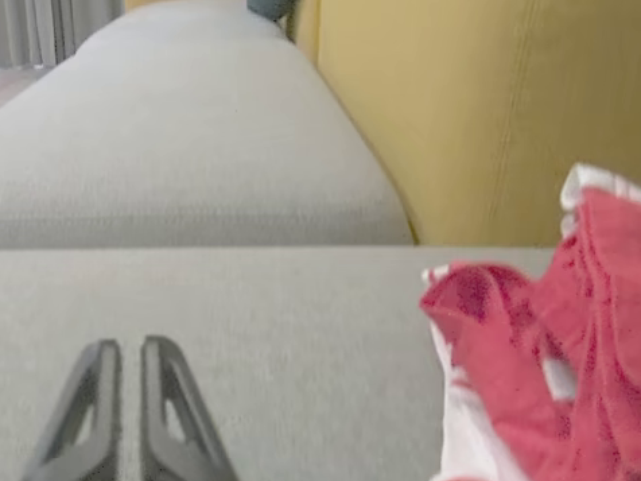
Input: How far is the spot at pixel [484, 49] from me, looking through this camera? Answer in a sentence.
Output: The camera is separated from the spot at pixel [484, 49] by 0.590 m.
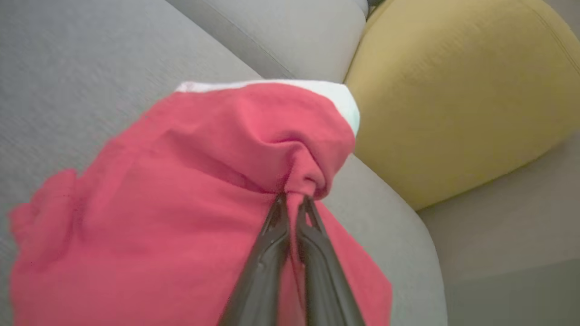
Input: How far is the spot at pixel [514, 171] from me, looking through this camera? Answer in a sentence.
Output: The camera is separated from the spot at pixel [514, 171] by 0.408 m.
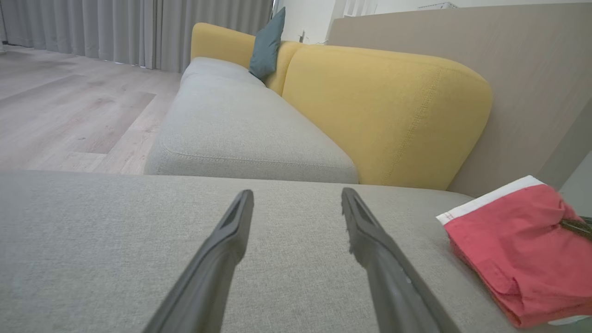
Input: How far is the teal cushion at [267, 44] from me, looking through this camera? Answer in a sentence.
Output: The camera is separated from the teal cushion at [267, 44] by 1.614 m.
